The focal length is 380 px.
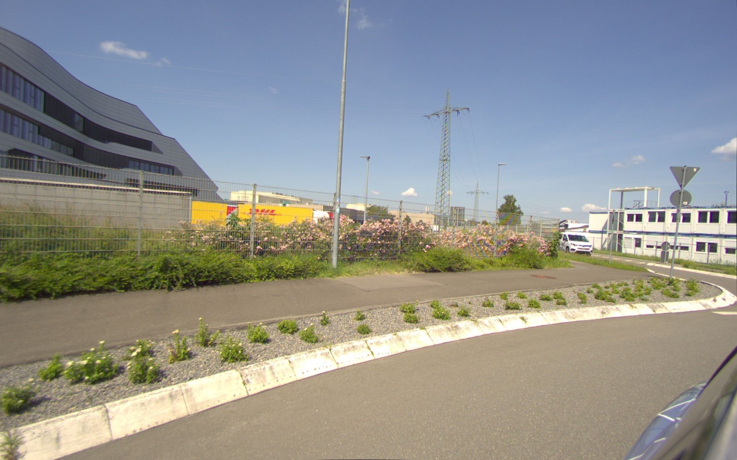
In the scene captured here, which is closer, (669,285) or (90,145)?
(669,285)

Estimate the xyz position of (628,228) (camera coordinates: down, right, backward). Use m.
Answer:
(0.33, 31.70, -45.54)

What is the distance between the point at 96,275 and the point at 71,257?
0.55 meters

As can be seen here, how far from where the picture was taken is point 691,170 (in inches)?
513

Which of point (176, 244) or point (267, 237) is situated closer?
point (176, 244)

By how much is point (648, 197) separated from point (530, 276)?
47.1 metres

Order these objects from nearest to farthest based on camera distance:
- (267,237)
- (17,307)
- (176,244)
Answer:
(17,307), (176,244), (267,237)

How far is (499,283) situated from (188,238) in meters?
7.45

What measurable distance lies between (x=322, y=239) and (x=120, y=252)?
15.4 ft

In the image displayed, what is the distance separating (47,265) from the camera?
5917mm

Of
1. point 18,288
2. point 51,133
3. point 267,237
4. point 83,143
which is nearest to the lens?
point 18,288

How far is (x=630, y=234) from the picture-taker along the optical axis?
1779 inches

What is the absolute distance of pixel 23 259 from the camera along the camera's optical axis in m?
5.90

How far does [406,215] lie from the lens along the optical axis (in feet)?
37.3

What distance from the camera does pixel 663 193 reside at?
156ft

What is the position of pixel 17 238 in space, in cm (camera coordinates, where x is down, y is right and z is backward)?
(19, -551, -606)

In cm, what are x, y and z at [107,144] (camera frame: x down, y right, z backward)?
(-1408, -4631, -6893)

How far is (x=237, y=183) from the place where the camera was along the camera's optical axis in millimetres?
8123

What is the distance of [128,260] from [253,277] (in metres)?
2.25

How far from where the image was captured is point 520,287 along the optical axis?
9134mm

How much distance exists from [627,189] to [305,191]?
187 ft

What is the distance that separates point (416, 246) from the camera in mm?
11865

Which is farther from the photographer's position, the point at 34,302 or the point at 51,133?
the point at 51,133
